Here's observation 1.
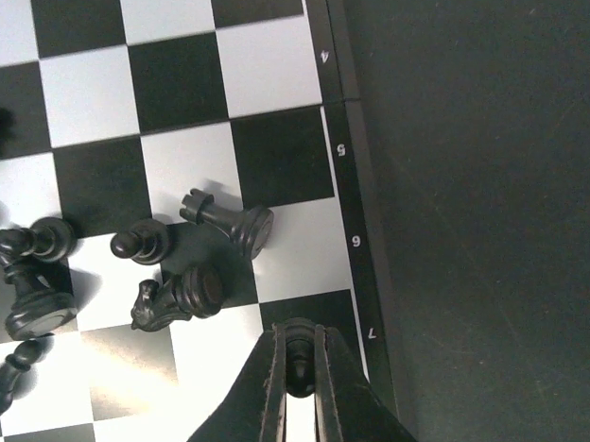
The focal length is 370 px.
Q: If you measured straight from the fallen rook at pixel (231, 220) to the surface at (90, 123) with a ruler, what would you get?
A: approximately 2.5 inches
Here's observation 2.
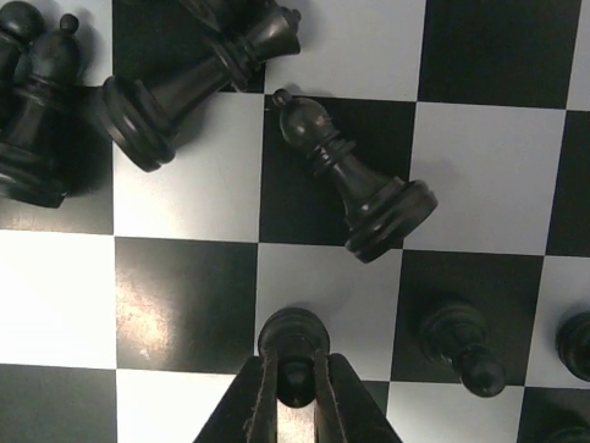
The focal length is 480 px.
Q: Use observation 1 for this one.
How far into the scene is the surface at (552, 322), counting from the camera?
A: approximately 5.6 inches
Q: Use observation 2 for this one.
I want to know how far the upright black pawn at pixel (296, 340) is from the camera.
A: approximately 4.1 inches
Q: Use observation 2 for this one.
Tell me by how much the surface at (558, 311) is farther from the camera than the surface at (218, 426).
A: approximately 1.8 inches
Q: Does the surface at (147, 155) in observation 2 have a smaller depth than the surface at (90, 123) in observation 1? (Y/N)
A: Y
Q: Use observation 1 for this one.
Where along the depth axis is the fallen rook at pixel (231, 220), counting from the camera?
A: approximately 4.5 inches
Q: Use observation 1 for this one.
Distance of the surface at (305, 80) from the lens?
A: approximately 5.0 inches
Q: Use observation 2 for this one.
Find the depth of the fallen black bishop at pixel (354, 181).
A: approximately 3.6 inches
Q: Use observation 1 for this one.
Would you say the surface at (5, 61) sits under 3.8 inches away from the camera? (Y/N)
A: N
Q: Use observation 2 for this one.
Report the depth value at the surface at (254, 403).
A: approximately 2.8 inches
